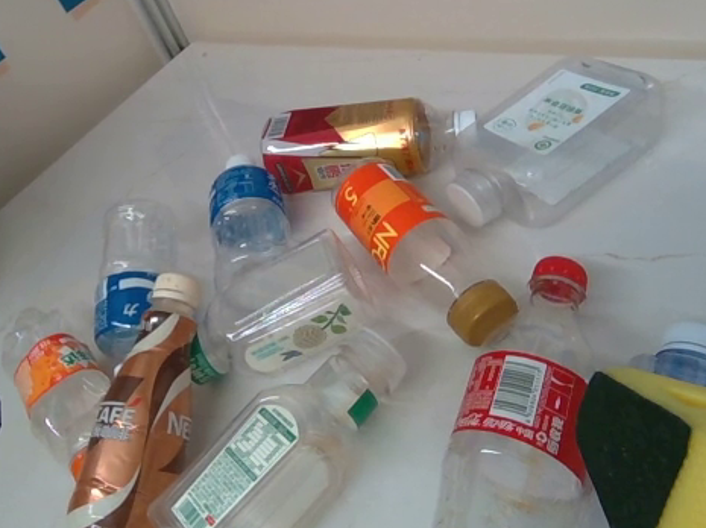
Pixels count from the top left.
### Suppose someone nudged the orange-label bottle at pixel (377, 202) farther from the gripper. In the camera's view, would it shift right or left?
right

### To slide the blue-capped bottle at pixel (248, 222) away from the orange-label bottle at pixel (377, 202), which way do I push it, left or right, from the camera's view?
left

